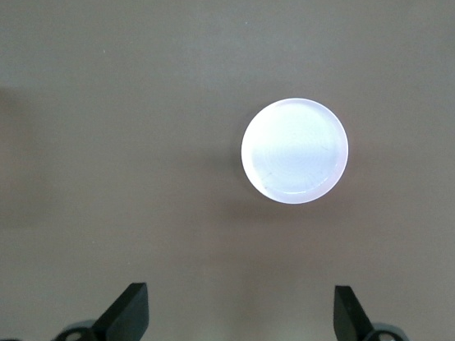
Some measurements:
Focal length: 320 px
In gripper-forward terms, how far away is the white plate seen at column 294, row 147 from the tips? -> 16.1 inches
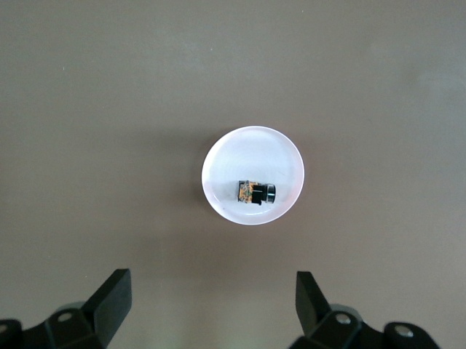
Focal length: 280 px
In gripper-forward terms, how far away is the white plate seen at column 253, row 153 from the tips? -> 13.9 inches
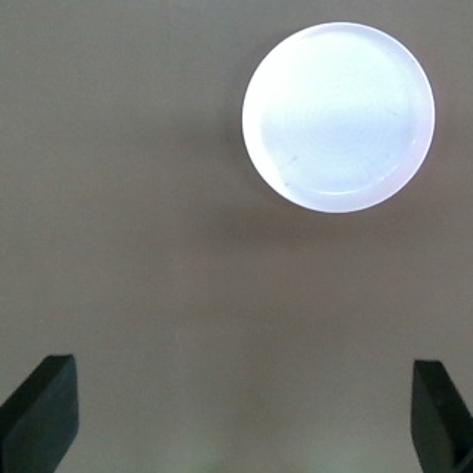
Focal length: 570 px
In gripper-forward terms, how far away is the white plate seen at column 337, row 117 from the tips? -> 16.1 inches
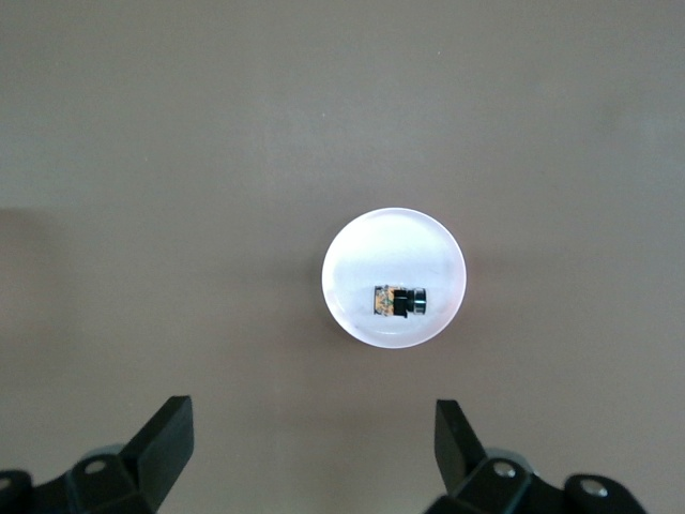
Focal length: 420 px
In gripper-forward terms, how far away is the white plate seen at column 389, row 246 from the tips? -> 15.1 inches
